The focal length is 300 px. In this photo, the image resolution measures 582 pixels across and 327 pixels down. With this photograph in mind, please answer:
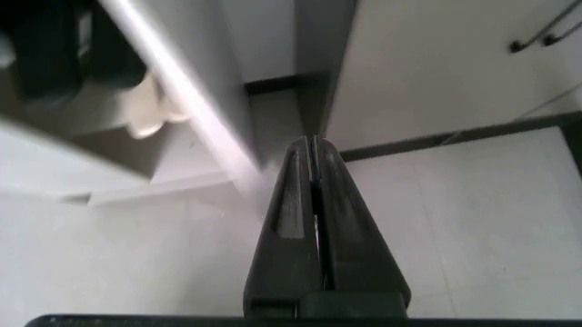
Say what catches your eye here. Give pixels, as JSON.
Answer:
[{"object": "cream slippers", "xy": [150, 113]}]

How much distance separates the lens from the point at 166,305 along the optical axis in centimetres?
81.4
